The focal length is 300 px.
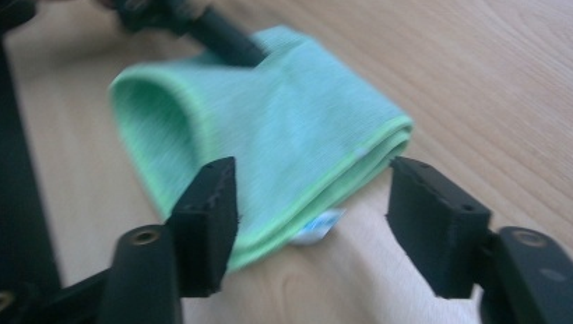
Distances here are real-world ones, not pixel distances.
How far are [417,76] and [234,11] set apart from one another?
0.16m

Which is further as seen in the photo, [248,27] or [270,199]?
[248,27]

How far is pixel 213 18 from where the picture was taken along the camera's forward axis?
0.535ft

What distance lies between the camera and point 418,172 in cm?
8.7

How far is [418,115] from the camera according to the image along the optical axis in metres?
0.18

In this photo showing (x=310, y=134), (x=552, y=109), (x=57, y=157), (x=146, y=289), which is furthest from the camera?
(x=57, y=157)

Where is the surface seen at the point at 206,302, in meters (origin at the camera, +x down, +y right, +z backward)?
(0.069, -0.039, -0.149)

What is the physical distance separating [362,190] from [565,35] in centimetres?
17.4

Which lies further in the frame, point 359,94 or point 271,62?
point 271,62

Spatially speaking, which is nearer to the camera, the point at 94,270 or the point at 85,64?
the point at 94,270

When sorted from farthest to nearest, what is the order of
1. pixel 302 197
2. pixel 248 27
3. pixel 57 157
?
pixel 248 27 → pixel 57 157 → pixel 302 197

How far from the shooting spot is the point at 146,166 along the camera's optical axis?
0.542 feet

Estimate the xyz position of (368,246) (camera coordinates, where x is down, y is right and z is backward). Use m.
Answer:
(0.042, 0.041, -0.150)

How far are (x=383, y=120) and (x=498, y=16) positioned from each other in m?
0.16

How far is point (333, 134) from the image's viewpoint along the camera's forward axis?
142 millimetres

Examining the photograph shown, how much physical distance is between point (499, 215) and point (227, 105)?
141mm

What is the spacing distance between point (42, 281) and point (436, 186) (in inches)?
7.93

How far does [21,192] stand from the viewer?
0.649 feet

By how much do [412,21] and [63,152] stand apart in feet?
0.87

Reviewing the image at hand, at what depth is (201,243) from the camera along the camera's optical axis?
69 millimetres

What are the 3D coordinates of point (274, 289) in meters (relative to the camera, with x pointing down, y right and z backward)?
(0.062, -0.006, -0.147)

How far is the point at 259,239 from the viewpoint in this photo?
11.9cm

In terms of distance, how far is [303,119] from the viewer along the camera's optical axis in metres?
0.16
